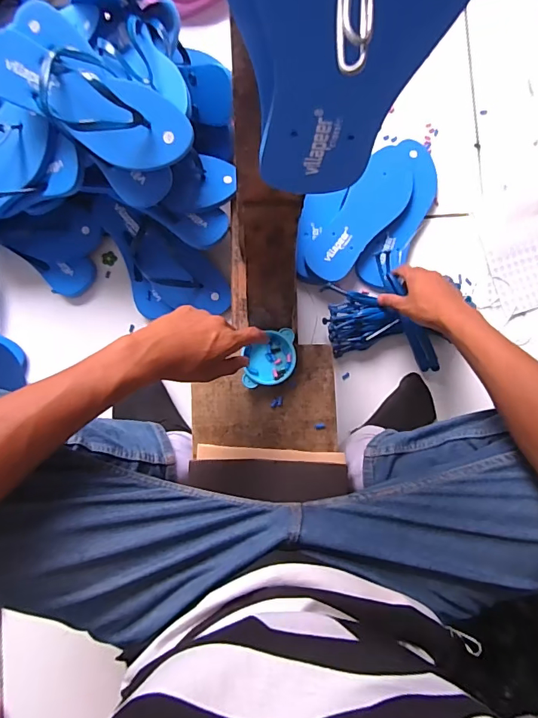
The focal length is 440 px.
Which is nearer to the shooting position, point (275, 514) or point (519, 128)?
point (275, 514)

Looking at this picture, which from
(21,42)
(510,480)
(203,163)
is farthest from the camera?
(203,163)

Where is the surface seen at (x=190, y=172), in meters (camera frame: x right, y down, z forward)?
(-0.109, -0.262, 0.623)

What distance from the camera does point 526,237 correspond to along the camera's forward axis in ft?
2.314

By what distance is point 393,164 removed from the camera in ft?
2.291

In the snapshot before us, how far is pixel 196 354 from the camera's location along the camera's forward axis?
17.49 inches

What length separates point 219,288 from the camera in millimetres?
685

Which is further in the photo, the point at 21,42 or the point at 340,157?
the point at 21,42

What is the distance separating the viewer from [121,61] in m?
0.530

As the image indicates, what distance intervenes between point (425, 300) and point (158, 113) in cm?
39.1

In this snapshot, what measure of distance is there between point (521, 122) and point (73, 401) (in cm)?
80.6

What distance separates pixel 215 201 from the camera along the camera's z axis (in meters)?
0.636

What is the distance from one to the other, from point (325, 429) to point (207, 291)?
0.275m

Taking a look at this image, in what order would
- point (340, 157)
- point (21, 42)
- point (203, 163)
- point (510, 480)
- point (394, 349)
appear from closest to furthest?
point (340, 157), point (510, 480), point (21, 42), point (203, 163), point (394, 349)

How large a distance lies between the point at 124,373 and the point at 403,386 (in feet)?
1.452

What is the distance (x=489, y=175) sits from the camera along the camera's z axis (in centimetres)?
72.7

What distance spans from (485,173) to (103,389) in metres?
0.690

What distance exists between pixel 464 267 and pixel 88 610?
67.9 cm

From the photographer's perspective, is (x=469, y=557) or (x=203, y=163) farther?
(x=203, y=163)

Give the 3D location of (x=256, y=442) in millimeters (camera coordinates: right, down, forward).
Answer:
(-16, 112, 595)

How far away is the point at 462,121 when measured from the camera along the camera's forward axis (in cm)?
73.1

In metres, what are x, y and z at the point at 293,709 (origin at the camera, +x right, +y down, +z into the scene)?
(0.014, 0.207, 0.262)

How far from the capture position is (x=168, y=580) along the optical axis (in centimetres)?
40.3
